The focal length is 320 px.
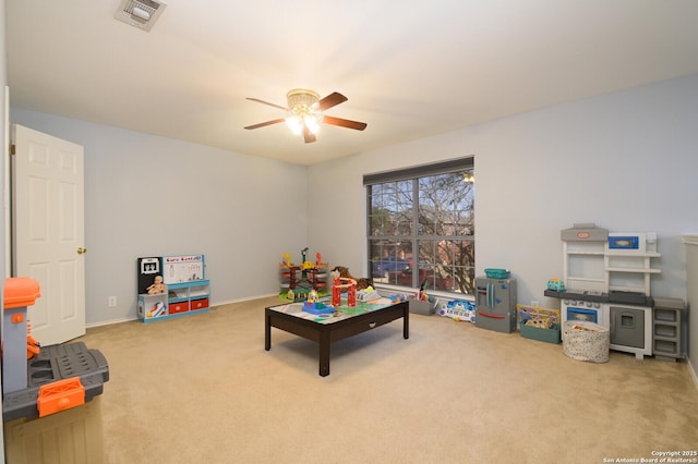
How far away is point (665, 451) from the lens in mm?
1665

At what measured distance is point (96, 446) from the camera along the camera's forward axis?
46.6 inches

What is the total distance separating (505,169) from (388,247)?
2.12m

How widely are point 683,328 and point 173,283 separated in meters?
5.56

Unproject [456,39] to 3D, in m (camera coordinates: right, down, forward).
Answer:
(0.76, -1.36, 2.28)

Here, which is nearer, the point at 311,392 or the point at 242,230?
the point at 311,392

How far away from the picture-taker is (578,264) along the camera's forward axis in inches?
133

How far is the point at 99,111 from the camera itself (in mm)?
3564

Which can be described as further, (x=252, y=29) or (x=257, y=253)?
(x=257, y=253)

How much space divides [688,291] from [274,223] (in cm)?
531

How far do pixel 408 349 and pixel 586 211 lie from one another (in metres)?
2.34

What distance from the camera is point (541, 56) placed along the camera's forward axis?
8.21 feet

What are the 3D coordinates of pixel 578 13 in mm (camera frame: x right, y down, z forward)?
(1448, -1379, 2029)

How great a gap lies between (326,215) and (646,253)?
441 cm

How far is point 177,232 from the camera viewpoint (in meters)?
4.65

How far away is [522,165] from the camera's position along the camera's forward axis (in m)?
3.77

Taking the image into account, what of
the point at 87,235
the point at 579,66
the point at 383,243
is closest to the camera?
the point at 579,66

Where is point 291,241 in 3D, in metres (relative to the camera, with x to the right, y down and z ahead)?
(-1.09, 0.18, 6.10)

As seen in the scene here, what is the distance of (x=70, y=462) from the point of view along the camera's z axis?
3.69 ft

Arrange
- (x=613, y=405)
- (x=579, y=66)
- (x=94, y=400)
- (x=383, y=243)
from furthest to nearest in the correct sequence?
(x=383, y=243) → (x=579, y=66) → (x=613, y=405) → (x=94, y=400)

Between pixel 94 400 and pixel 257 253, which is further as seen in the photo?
pixel 257 253

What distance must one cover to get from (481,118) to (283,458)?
3.86 meters

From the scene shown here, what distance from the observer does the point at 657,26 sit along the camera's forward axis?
216cm
